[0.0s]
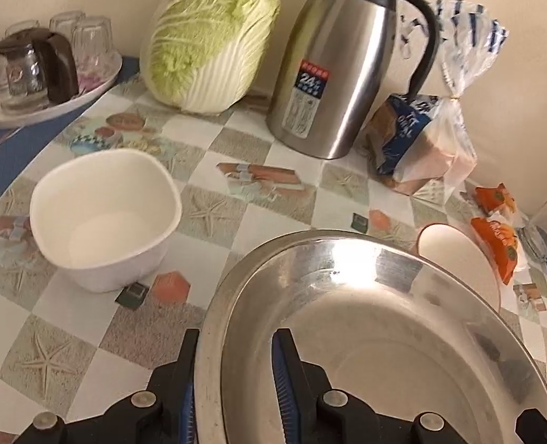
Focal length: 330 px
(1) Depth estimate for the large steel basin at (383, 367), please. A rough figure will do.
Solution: Around 158 mm.
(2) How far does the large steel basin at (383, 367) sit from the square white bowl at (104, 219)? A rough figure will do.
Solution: Around 248 mm, point to point.
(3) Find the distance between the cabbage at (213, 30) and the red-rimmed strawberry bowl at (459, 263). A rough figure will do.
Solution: That's roughly 349 mm.
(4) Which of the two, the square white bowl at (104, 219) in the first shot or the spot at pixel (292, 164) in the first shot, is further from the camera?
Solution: It's the spot at pixel (292, 164) in the first shot.
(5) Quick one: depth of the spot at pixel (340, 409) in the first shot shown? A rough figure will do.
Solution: The spot at pixel (340, 409) in the first shot shown sits about 68 mm away.
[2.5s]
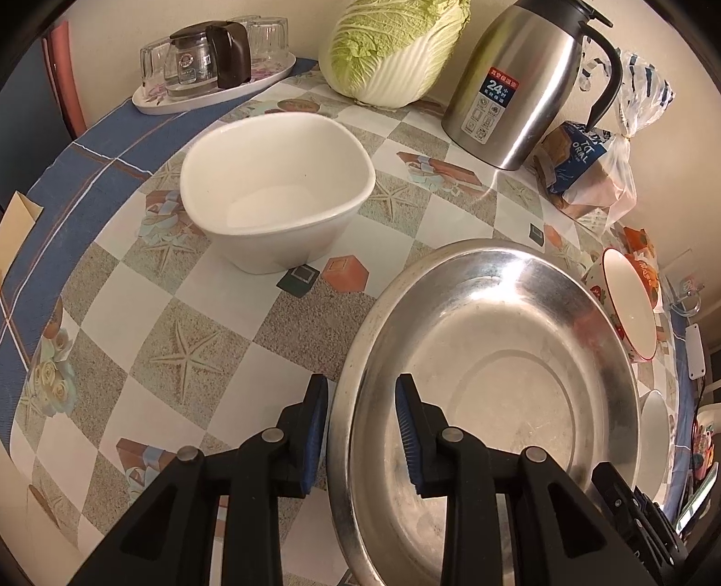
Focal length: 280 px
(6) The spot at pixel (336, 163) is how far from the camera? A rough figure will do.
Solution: That's 174 mm.
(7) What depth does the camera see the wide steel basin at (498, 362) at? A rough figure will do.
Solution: The camera is 150 mm from the wide steel basin at (498, 362).
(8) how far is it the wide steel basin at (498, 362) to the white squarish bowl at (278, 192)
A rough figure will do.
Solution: approx 197 mm
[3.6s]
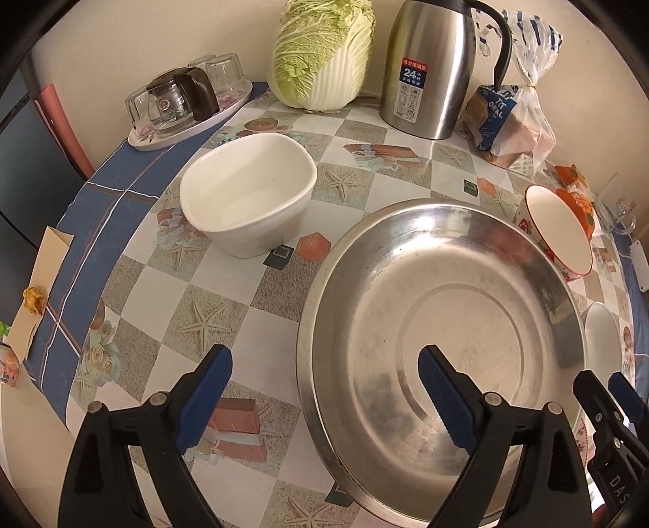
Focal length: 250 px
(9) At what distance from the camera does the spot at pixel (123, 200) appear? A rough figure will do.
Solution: Its depth is about 255 mm.
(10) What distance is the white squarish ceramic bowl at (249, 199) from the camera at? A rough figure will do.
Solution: I'd estimate 236 mm.
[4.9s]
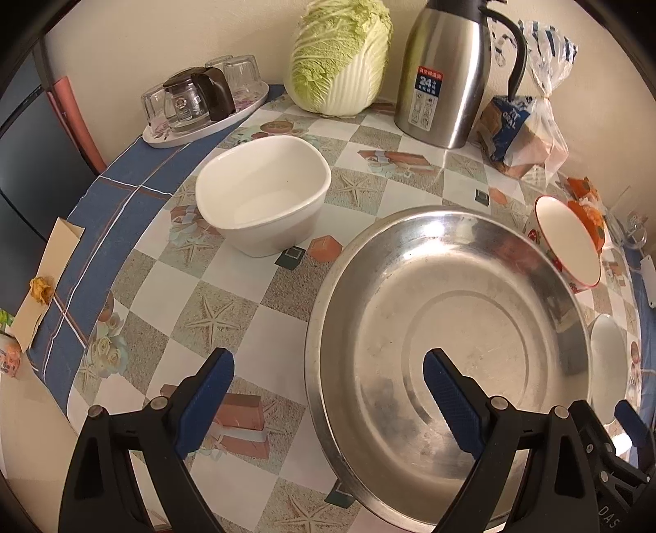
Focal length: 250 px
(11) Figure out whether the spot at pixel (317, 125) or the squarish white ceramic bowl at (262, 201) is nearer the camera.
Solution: Should be the squarish white ceramic bowl at (262, 201).
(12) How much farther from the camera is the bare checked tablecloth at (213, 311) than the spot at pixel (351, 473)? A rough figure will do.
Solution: 104 mm.
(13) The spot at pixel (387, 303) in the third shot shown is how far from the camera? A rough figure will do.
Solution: Somewhere near 165 mm.
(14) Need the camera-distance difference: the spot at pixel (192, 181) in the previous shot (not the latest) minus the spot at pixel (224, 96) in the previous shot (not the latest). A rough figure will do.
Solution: -177 mm.
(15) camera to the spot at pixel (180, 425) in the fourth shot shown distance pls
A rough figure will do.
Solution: Roughly 59 mm.
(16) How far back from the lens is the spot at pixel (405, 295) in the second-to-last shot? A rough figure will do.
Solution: I'd estimate 168 mm.
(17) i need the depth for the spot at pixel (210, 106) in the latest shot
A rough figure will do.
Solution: Approximately 301 mm.
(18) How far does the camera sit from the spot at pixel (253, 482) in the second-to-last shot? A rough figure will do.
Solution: Estimated at 131 mm.
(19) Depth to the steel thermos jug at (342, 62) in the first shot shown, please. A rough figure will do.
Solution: It's 317 mm away.
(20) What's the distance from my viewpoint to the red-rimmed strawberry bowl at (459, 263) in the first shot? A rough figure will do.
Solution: I'd estimate 299 mm.
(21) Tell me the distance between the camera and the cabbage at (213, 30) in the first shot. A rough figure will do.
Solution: It's 290 mm away.
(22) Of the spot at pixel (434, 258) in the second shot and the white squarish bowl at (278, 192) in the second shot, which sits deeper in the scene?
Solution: The white squarish bowl at (278, 192) in the second shot is further away.
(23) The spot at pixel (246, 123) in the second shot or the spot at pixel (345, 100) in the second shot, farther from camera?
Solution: The spot at pixel (345, 100) in the second shot is more distant.
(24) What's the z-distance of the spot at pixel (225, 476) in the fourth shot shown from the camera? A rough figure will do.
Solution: Somewhere near 135 mm.
